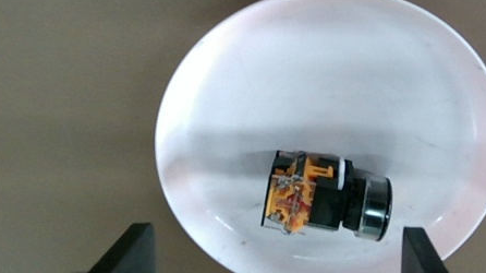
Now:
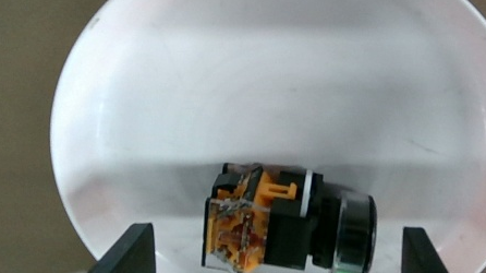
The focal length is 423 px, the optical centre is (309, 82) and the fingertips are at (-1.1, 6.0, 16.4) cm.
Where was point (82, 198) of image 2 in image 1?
[170, 172]
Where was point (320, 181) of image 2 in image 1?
[351, 166]
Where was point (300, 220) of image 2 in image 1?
[337, 192]
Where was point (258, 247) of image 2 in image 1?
[304, 212]
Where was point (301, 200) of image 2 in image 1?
[337, 178]
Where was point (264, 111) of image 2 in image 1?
[309, 112]
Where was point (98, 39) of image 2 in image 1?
[197, 57]
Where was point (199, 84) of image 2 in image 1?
[263, 90]
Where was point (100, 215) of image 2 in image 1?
[181, 186]
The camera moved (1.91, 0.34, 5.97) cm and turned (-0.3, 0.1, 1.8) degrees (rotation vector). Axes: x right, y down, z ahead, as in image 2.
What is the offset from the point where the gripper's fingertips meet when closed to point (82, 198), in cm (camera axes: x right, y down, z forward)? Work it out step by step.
Same point in image 1: (170, 172)
Lens distortion: small
Without the rotation = (170, 172) rotated by (0.3, -0.1, -1.8) degrees = (172, 174)
Disparity in x = 172 - 82 = 90 px
Pixels from centre = 172 - 309 = -137 px
Depth = (focal length * move right - pixels from centre * move ahead) / disparity = (423 * 1.91 - (-137) * 5.97) / 90 = (807.93 - (-817.89)) / 90 = 1625.82 / 90 = 18.1 cm
Right of the camera = (x - centre x) * depth / focal length = (82 - 309) * 18.1 / 423 = -9.7 cm
Down from the camera = (y - centre y) * depth / focal length = (198 - 82) * 18.1 / 423 = 5.0 cm
Offset = (right, down, depth) - fingertips = (-9.7, 5.0, 18.1) - (-1.1, 6.0, 16.4) = (-8.6, -1.0, 1.7) cm
Is that point where the fingertips would close? no
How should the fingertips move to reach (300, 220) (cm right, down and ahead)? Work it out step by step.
Same point in image 1: (337, 192)
Lens distortion: small
Without the rotation = (337, 192) rotated by (0.3, -0.1, -1.8) degrees = (340, 189)
Disparity in x = 340 - 300 = 40 px
Pixels from centre = 340 - 309 = 31 px
Depth = (focal length * move right - pixels from centre * move ahead) / disparity = (423 * 1.91 - 31 * 5.97) / 40 = (807.93 - 185.07) / 40 = 622.86 / 40 = 15.6 cm
Right of the camera = (x - centre x) * depth / focal length = (300 - 309) * 15.6 / 423 = -0.3 cm
Down from the camera = (y - centre y) * depth / focal length = (220 - 82) * 15.6 / 423 = 5.1 cm
Offset = (right, down, depth) - fingertips = (-0.3, 5.1, 15.6) - (-1.1, 6.0, 16.4) = (0.8, -0.9, -0.8) cm
Is that point where the fingertips would close? yes
